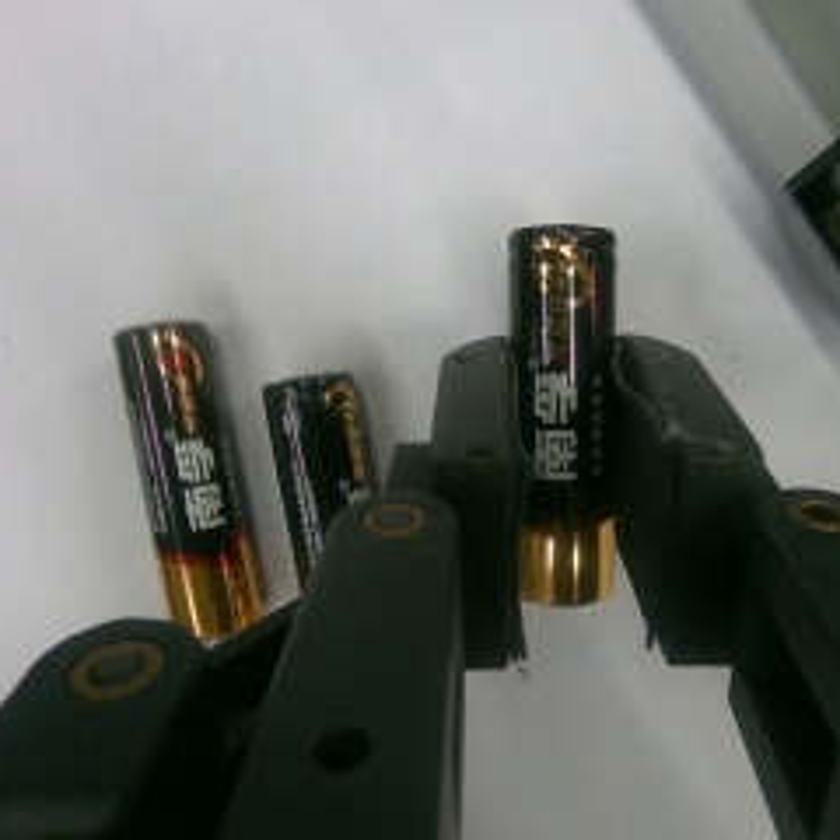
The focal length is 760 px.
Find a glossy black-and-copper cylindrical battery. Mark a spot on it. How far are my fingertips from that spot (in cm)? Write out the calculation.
Where the fingertips would meet: at (566, 464), depth: about 11.2 cm
Glossy black-and-copper cylindrical battery: at (561, 253), depth: about 9.1 cm
Forward = object depth - fingertip depth = 9.1 - 11.2 = -2.1 cm
Right of the fingertips: about -0.2 cm
Down from the fingertips: about -2.6 cm
Total distance = sqrt(forward^2 + right^2 + down^2) = sqrt((-2.1)^2 + (-0.2)^2 + (-2.6)^2) = 3.3 cm
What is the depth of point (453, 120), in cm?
12.0
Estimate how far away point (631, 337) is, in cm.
9.9
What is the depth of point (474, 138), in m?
0.12
